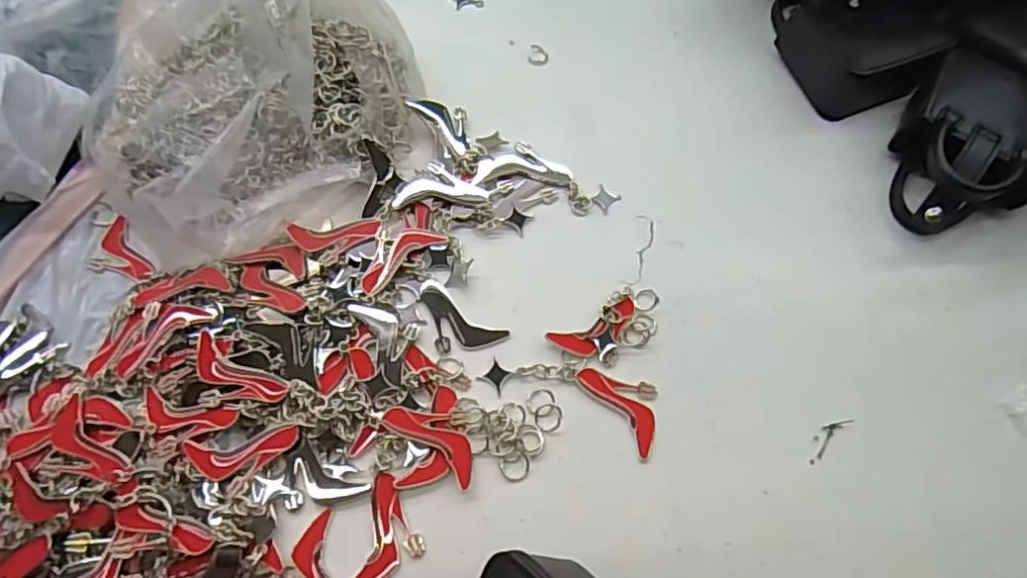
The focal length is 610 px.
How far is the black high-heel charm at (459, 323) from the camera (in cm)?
28.8
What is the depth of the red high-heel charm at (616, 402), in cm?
27.5
